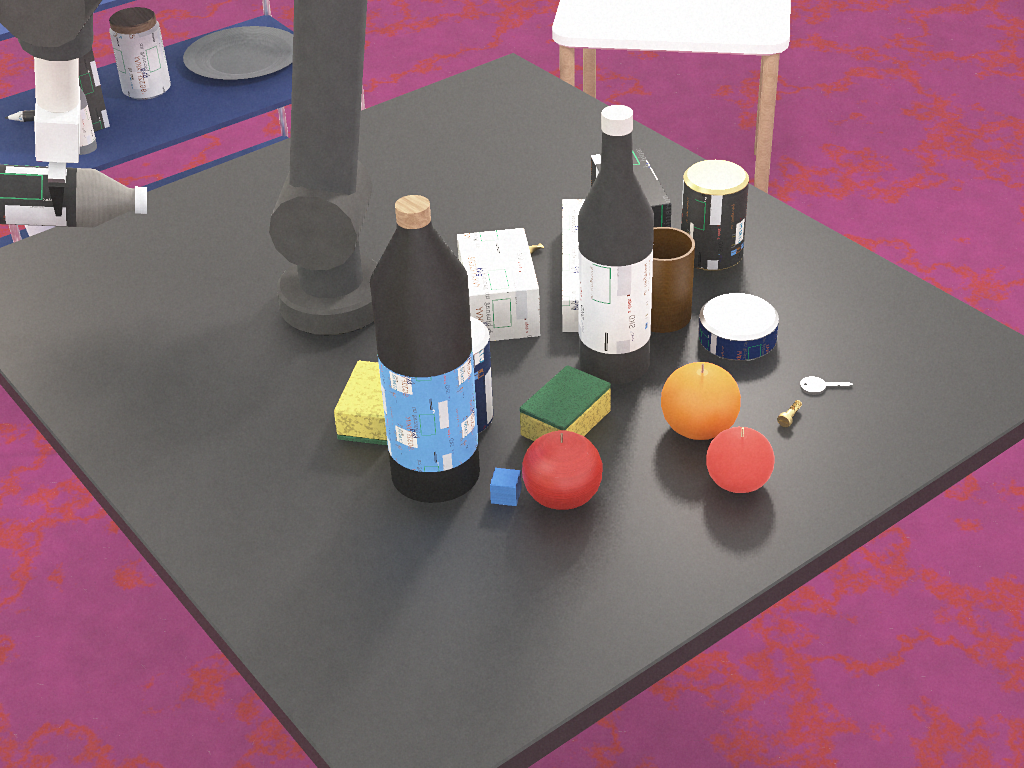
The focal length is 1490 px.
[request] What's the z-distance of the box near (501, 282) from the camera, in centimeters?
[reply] 162 cm
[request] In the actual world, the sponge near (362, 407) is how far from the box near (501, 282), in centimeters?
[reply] 23 cm
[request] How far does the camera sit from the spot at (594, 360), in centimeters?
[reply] 157 cm
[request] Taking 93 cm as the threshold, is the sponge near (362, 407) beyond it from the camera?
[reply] yes
